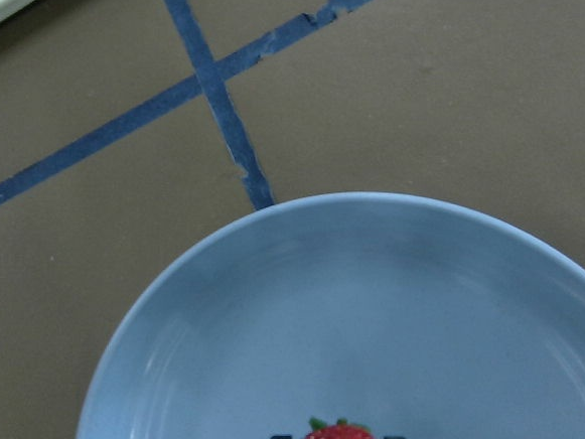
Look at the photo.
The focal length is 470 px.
Q1. Which is the closer of the two, the surface at (2, 173) or the surface at (408, 60)?
A1. surface at (408, 60)

Q2. At which pixel can you see a light-blue plate, and how far away, in centimetres?
A2. (358, 305), 17.1cm

Q3. depth of the surface at (64, 421)
Use centimetres.
A3. 19.9

